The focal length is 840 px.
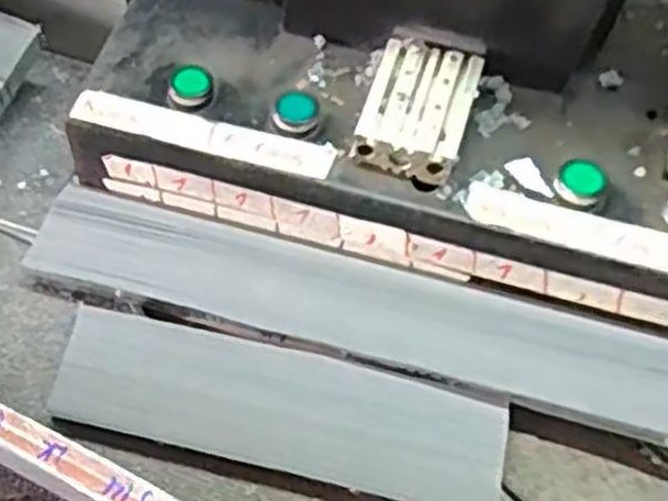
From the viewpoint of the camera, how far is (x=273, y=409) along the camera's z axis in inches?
19.76

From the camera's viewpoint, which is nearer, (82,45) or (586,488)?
(586,488)

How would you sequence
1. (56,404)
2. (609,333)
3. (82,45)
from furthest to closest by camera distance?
1. (82,45)
2. (609,333)
3. (56,404)

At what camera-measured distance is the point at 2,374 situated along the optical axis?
0.509 m

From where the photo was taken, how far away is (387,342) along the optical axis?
1.707ft

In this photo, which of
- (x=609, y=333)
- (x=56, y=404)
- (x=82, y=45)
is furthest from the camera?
(x=82, y=45)

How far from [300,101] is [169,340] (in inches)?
6.59

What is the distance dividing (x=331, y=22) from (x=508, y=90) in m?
0.148

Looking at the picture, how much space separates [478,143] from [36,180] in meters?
0.299

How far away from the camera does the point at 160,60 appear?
56.1cm

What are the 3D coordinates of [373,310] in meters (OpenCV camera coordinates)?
(0.023, 0.038, 0.531)

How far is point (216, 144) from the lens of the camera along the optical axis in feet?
1.736

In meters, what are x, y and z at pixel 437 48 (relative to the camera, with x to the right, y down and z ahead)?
(0.059, -0.120, 0.549)

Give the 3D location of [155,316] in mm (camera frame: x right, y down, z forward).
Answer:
(-115, 42, 530)

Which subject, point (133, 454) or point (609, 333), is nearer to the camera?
point (133, 454)

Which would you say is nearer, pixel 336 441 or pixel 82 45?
pixel 336 441

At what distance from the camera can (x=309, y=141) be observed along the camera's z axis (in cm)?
53.5

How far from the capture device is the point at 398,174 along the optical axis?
20.52 inches

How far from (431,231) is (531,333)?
0.085 m

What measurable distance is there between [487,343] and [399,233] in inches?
3.34

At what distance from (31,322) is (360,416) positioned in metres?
0.223

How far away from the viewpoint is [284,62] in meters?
0.564

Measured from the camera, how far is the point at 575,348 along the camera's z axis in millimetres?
526
